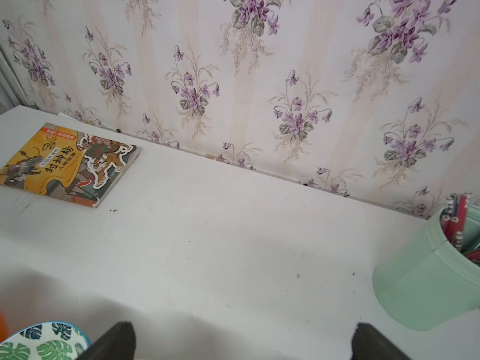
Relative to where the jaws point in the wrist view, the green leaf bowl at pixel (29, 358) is 17.5cm down.
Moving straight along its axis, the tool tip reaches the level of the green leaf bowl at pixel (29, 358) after 9.7cm.
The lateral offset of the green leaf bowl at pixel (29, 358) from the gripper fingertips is 24.0cm to the left.
